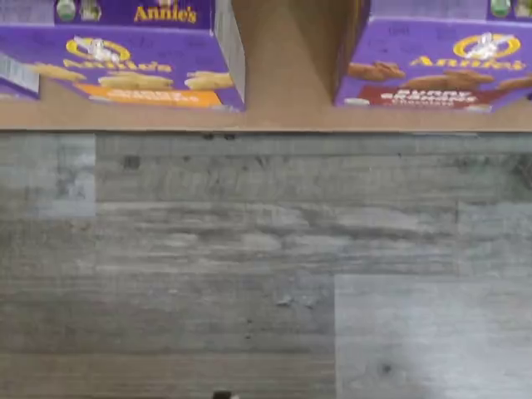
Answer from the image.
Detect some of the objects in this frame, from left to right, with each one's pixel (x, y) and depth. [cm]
- purple snack box: [17, 81]; 41.5 cm
- purple snack box: [178, 53]; 28.4 cm
- purple snack box: [474, 56]; 29.0 cm

